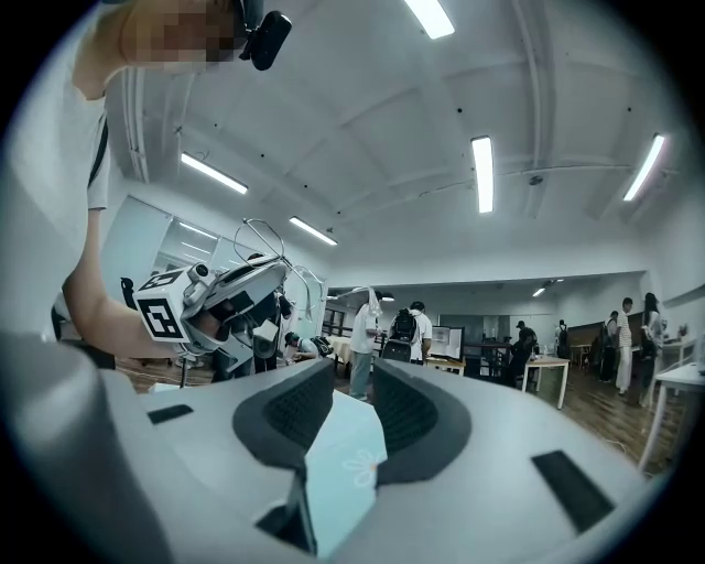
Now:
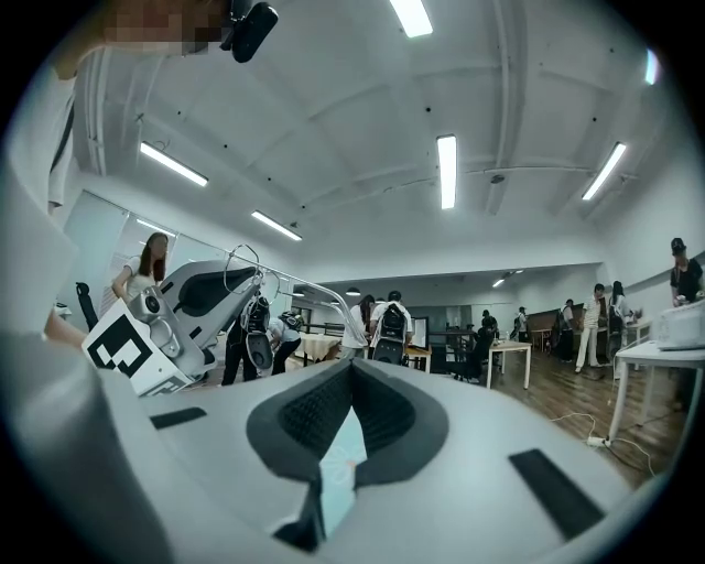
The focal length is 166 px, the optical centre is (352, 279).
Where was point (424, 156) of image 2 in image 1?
[459, 159]
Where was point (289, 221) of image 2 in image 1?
[325, 227]
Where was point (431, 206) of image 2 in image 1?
[468, 210]
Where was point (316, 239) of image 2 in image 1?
[352, 244]
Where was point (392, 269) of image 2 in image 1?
[428, 275]
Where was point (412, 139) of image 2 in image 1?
[446, 141]
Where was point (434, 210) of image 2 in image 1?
[471, 215]
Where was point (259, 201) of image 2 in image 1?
[296, 207]
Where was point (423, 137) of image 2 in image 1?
[456, 139]
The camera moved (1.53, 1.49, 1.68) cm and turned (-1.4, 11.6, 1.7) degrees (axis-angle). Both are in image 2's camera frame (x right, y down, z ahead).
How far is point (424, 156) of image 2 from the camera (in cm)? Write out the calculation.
Match in image 1: (459, 159)
Lens distortion: too large to triangulate
Depth ≈ 214.0 cm
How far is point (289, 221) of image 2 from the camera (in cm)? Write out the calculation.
Match in image 1: (325, 227)
Lens distortion: small
With the camera's turn undone = (325, 227) rotated by (1.4, -11.6, -1.7) degrees = (287, 221)
Parallax in x = 287 − 289 = -2 px, too small to triangulate
Depth ≈ 421.3 cm
